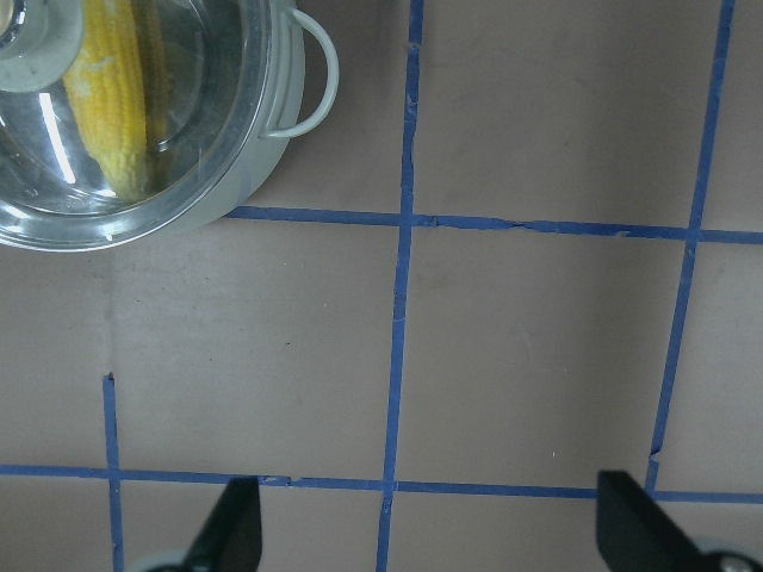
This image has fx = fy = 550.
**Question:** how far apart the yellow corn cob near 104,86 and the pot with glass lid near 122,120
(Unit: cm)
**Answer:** 2.2 centimetres

